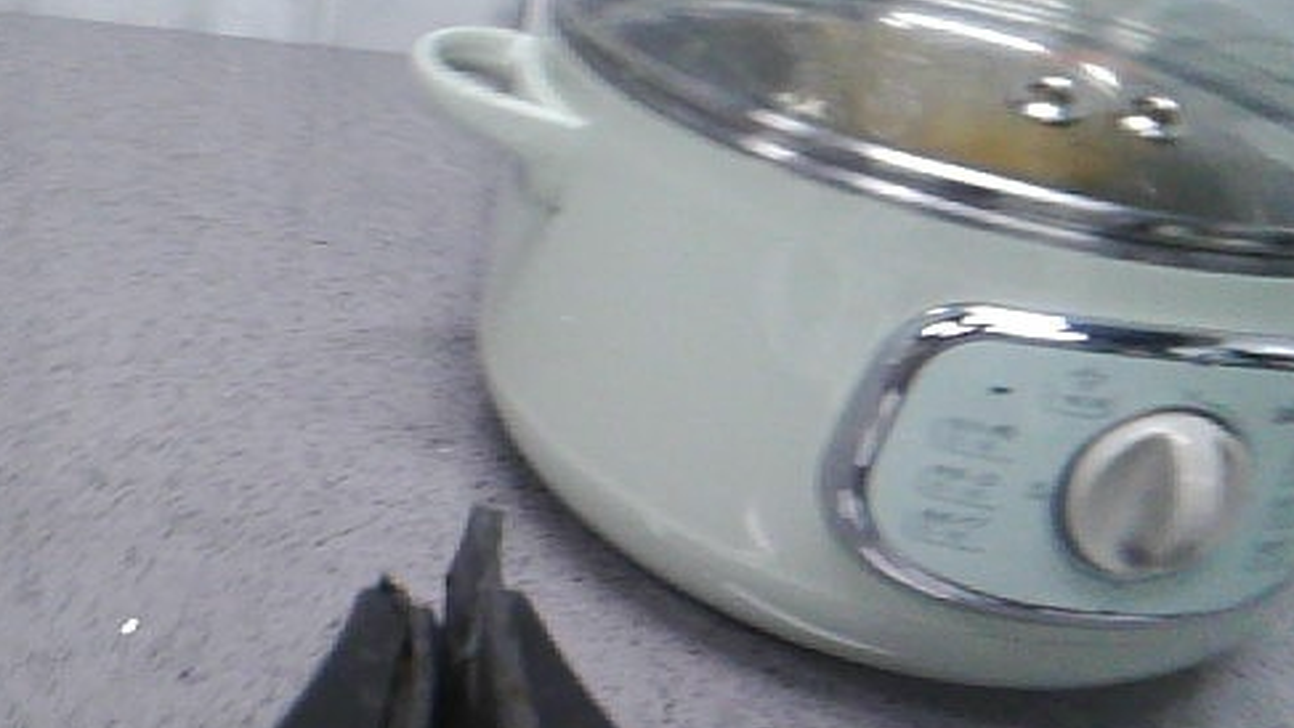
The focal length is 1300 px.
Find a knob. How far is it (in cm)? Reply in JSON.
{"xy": [1154, 495], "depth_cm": 27.2}
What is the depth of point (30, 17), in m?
0.721
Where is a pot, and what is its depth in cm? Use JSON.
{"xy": [894, 317], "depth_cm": 27.5}
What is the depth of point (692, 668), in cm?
33.3
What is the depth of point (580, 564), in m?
0.364
